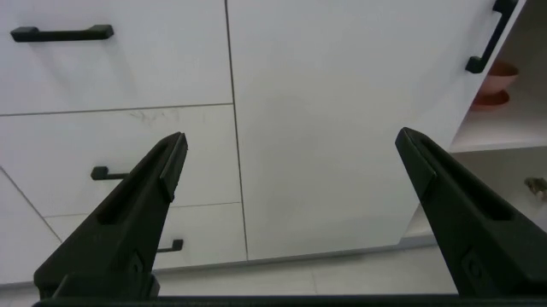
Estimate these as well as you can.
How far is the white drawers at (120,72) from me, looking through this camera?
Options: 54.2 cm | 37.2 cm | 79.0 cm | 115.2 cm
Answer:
37.2 cm
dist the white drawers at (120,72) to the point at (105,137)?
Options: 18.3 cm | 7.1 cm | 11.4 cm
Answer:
11.4 cm
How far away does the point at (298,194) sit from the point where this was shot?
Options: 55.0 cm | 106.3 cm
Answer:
55.0 cm
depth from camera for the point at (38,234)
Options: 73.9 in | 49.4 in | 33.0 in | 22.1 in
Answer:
22.1 in
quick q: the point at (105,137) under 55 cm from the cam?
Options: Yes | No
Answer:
Yes
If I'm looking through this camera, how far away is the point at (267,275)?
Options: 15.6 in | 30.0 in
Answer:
30.0 in
